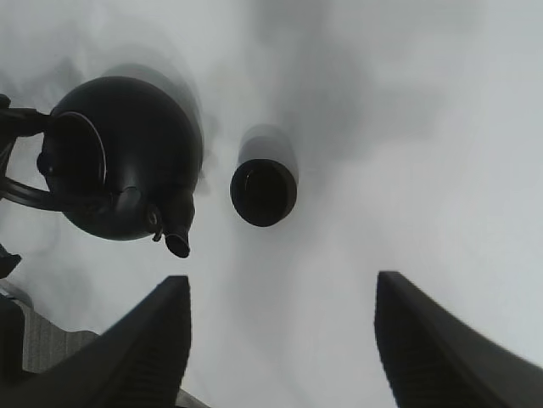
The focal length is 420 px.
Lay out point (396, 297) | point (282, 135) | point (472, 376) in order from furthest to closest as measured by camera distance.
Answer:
point (282, 135), point (396, 297), point (472, 376)

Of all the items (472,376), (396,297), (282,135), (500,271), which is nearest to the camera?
(472,376)

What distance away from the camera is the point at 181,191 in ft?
0.963

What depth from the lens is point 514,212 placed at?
26.4 centimetres

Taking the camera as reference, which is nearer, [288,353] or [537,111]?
[537,111]

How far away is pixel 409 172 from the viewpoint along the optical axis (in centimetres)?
29.0

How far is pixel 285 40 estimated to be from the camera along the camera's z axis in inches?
12.50

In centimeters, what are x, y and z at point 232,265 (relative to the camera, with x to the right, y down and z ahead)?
(-3.4, 6.6, 37.0)

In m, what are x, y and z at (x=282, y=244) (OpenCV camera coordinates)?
(0.009, 0.044, 0.344)

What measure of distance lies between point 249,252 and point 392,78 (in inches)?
7.00

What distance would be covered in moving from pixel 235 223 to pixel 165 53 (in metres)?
0.159

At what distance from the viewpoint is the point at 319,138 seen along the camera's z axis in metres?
0.316

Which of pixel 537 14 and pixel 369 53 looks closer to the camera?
pixel 537 14

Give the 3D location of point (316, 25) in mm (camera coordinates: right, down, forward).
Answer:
(32, -117, 306)

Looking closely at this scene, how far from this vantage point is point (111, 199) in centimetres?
28.6

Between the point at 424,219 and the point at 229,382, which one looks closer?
the point at 424,219

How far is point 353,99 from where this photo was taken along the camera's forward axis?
0.986 ft

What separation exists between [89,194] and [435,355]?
0.251 m

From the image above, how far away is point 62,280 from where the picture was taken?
19.00 inches

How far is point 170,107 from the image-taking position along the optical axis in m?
0.319

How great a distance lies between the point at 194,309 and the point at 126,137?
185 mm

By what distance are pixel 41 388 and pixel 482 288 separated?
27.5 cm

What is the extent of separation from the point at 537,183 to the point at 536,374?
223mm
